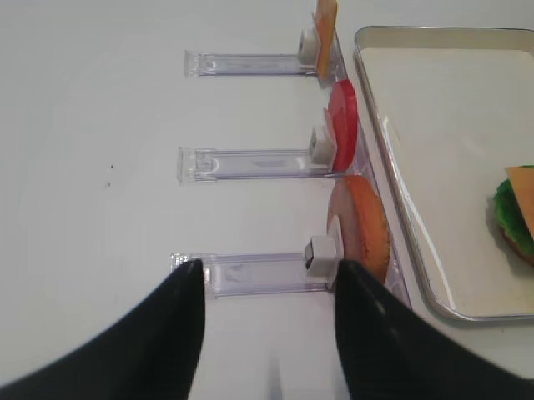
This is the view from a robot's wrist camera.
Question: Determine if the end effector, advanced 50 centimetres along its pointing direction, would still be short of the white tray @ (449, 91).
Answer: no

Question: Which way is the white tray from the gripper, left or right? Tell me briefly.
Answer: From what I can see, right.

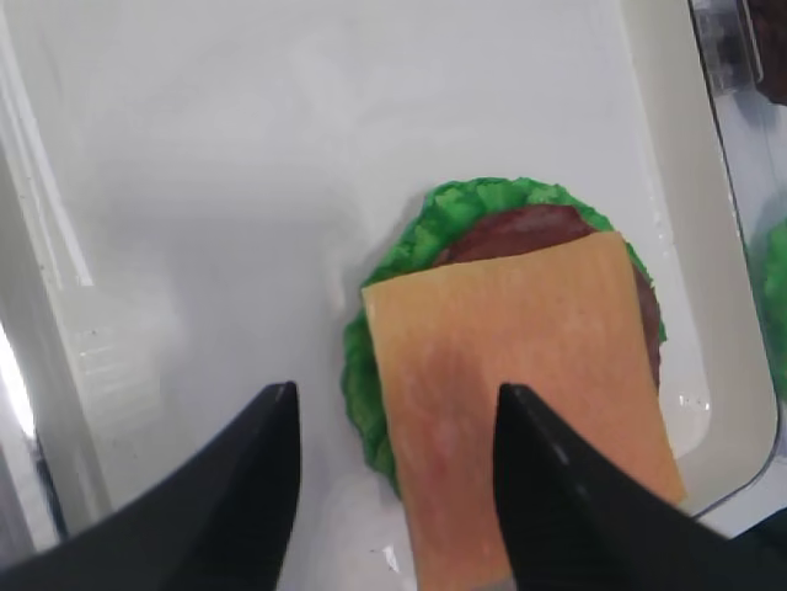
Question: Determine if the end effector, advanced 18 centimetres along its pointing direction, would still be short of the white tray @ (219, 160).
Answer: no

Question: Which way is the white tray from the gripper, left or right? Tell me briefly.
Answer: From what I can see, left.

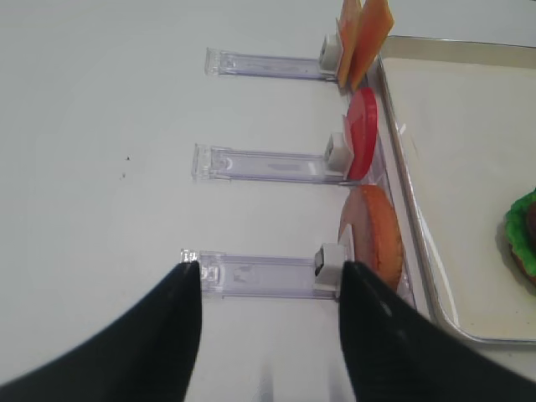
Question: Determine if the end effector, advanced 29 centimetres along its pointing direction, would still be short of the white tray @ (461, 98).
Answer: yes

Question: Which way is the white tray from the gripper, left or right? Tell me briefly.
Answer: From what I can see, right.

